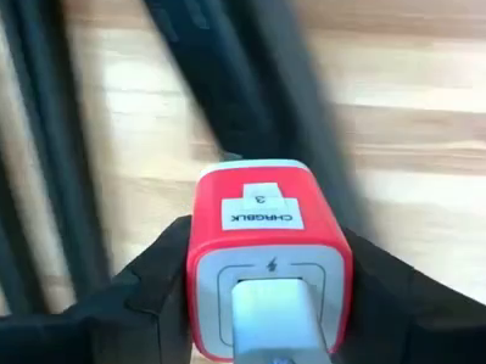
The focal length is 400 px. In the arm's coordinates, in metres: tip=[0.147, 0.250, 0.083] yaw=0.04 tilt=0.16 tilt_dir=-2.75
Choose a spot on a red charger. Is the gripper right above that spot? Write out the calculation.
Red charger: at (266, 230)
Spot straight below the gripper: (259, 235)
Gap right in the image: about 0.003 m
Gap up in the image: about 0.019 m
Image right, in the arm's axes = (cos(yaw), sin(yaw)) = (cos(0.04), sin(0.04)) = (0.999, 0.040)
Image up, in the arm's axes = (-sin(yaw), cos(yaw)) = (-0.040, 0.999)
Move = gap right * image right + gap up * image up = 0.003 * (0.999, 0.040) + 0.019 * (-0.040, 0.999) = (0.002, 0.019) m
New position = tip + move = (0.147, 0.250) + (0.002, 0.019) = (0.149, 0.269) m
Length of the move = sqrt(0.002^2 + 0.019^2) = 0.019 m
Lined up (within 0.02 m)? 0.019 < 0.02, so yes
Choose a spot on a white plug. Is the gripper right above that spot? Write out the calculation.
White plug: at (277, 331)
Spot straight below the gripper: (259, 235)
Gap right in the image: about 0.005 m
Gap up in the image: about 0.006 m (measured parallel to the ground, though from here the point appears below the landing spot)
Image right, in the arm's axes = (cos(yaw), sin(yaw)) = (cos(0.04), sin(0.04)) = (0.999, 0.040)
Image up, in the arm's axes = (-sin(yaw), cos(yaw)) = (-0.040, 0.999)
Move = gap right * image right + gap up * image up = 0.005 * (0.999, 0.040) + 0.006 * (-0.040, 0.999) = (0.005, 0.006) m
New position = tip + move = (0.147, 0.250) + (0.005, 0.006) = (0.152, 0.256) m
Length of the move = sqrt(0.005^2 + 0.006^2) = 0.008 m
Lined up (within 0.02 m)? 0.008 < 0.02, so yes
